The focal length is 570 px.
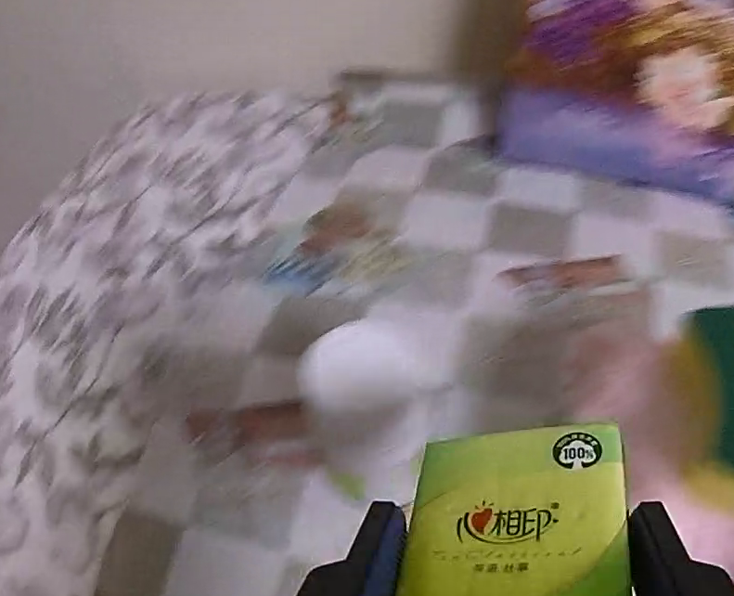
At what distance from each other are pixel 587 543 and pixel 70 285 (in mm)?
494

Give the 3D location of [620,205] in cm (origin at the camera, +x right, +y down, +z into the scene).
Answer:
(20.9, -8.3, 44.3)

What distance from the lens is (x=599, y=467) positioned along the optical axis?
106 mm

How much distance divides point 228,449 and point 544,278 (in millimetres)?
248

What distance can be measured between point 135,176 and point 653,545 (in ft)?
1.947

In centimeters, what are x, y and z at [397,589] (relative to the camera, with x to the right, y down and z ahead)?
(0.4, 5.6, 10.0)

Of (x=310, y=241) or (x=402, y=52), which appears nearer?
(x=310, y=241)

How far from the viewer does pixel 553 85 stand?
0.444 m

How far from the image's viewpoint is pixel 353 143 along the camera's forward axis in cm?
54.2

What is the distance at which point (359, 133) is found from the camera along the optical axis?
554 millimetres

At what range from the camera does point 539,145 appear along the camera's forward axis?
0.475 meters

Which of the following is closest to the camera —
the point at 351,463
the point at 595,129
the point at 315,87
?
the point at 351,463

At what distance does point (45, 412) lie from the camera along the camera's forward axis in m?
0.382

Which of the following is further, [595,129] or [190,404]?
[595,129]

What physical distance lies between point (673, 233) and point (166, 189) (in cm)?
46.8

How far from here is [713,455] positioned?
0.164 meters

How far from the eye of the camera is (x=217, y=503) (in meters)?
0.318
